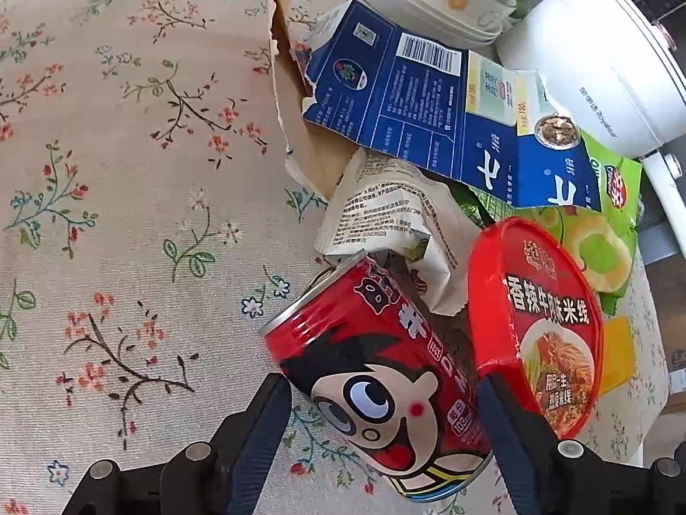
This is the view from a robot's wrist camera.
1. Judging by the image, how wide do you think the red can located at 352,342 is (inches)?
1.8 inches
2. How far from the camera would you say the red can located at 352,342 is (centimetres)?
10.6 centimetres
